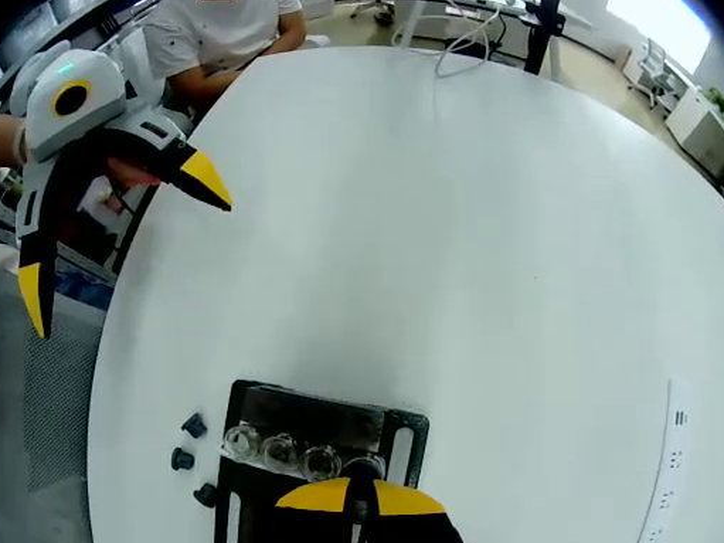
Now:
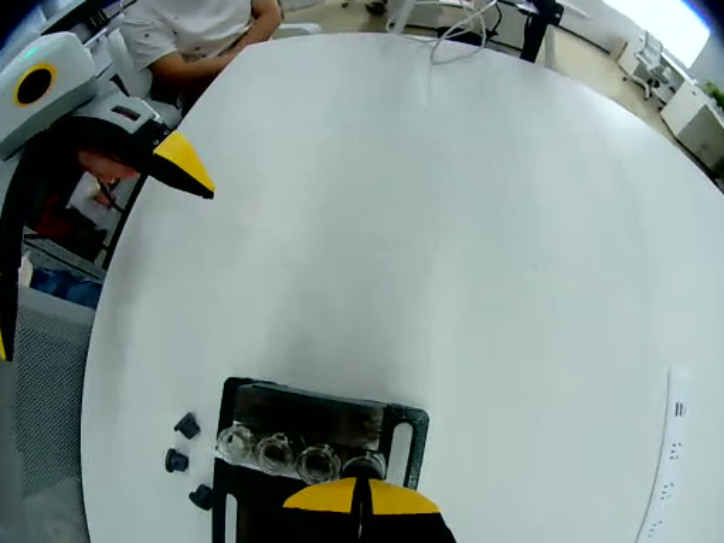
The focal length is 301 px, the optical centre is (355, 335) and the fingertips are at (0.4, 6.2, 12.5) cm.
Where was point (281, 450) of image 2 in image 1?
[285, 449]
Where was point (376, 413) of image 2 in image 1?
[377, 416]
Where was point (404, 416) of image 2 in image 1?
[405, 420]
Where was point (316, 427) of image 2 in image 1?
[321, 429]
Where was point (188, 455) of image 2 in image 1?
[194, 454]
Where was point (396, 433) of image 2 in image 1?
[397, 436]
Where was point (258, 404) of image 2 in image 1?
[265, 406]
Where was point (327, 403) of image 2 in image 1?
[332, 406]
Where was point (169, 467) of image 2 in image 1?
[175, 465]
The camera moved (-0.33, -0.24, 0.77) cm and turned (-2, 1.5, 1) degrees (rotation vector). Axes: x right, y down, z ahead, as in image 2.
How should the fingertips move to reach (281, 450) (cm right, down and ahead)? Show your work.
Match in image 1: (285, 449)
Lens distortion: small
With the camera's turn undone = (285, 449) rotated by (2, -1.5, -1) degrees = (279, 439)
Parallax in y = 439 - 450 = -11 px
Pixels from centre = 439 - 335 = 104 px
Depth = (focal length · move down - pixels from centre · move ahead) / parallax = (301 · (-0.24) - 104 · 0.77) / (-11) = (-72.24 - 80.08) / (-11) = -152.32 / (-11) = 13.8 cm
Right of the camera ≈ -3.7 cm
Down from the camera ≈ 5.7 cm
Offset = (right, down, depth) - fingertips = (-3.7, 5.7, 13.8) - (0.4, 6.2, 12.5) = (-4.1, -0.5, 1.3) cm
Between the fingers? maybe
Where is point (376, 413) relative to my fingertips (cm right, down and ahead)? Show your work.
Match in image 1: (377, 416)
Lens distortion: too large to triangulate
Depth by eye ≈ 14.4 cm
Right of the camera = (x - centre x) · depth / focal length = (376 - 355) · 14.4 / 301 = 1.0 cm
Down from the camera = (y - centre y) · depth / focal length = (413 - 335) · 14.4 / 301 = 3.7 cm
Offset = (right, down, depth) - fingertips = (1.0, 3.7, 14.4) - (0.4, 6.2, 12.5) = (0.6, -2.5, 1.9) cm
Between the fingers? no
